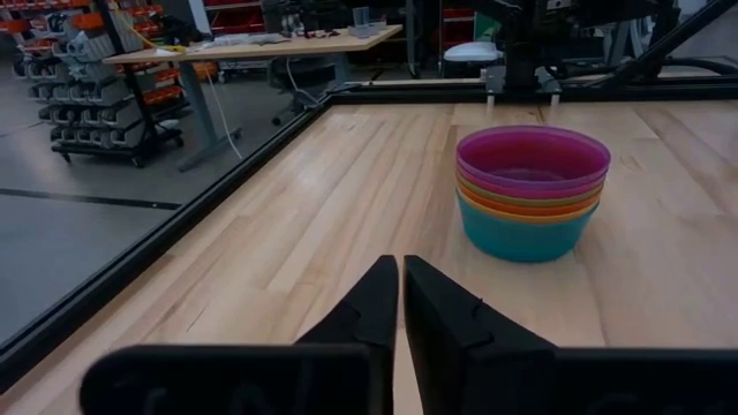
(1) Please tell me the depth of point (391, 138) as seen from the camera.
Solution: 58.8 cm
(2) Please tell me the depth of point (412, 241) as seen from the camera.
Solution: 35.5 cm
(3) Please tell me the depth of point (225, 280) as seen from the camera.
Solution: 33.5 cm
